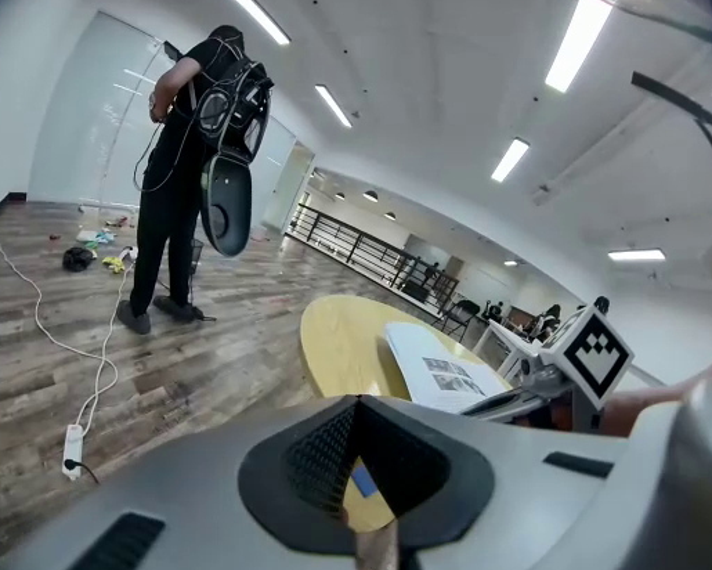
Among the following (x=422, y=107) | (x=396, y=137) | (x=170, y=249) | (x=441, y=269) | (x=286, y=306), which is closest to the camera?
(x=170, y=249)

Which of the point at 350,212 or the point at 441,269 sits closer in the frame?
the point at 441,269

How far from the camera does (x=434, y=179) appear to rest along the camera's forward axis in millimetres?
4279

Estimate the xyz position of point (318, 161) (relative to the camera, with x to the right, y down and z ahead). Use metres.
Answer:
(-0.986, -3.305, 5.114)

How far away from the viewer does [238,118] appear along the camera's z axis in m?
0.745

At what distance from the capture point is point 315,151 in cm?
476.7

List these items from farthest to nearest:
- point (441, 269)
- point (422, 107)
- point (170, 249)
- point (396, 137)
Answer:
point (441, 269)
point (396, 137)
point (422, 107)
point (170, 249)

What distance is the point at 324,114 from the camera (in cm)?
409.3

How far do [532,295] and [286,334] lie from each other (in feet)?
19.315

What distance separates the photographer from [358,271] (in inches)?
195.13

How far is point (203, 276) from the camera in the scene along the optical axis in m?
1.614

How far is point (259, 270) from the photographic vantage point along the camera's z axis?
232.6 cm

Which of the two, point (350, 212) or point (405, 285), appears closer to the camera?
point (405, 285)

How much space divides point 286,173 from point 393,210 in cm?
297.6

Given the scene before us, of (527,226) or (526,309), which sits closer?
(527,226)

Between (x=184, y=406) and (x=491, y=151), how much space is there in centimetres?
510.0

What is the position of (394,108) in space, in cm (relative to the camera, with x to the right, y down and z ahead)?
(77.2, -358.5, 352.5)

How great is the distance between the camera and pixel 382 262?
5.262 m

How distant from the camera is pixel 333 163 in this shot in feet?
16.407

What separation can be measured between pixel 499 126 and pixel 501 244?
7.728 feet

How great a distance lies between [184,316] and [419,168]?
5014 millimetres

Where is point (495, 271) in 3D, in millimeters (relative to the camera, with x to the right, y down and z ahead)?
(3579, -374, 4790)

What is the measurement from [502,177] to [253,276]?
3.823 m
